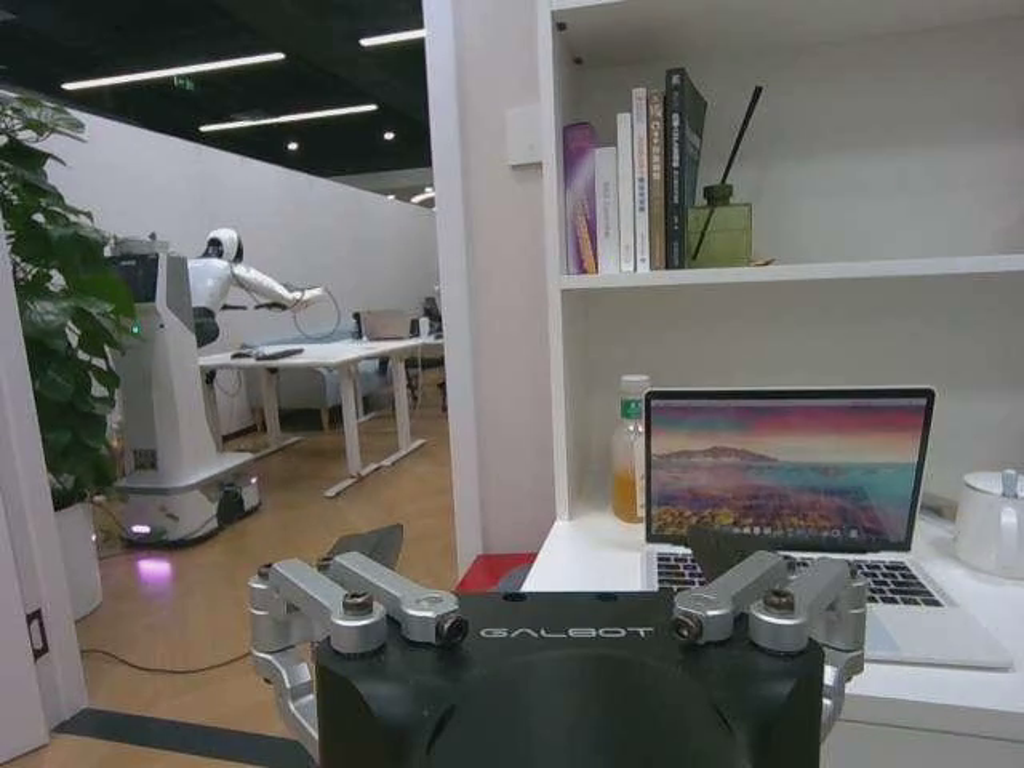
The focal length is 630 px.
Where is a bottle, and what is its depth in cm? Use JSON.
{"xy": [628, 440], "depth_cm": 86.0}
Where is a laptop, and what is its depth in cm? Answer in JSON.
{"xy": [808, 471], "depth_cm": 70.5}
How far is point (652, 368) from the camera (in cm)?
106.1
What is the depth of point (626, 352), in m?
1.068
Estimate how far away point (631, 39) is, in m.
0.886
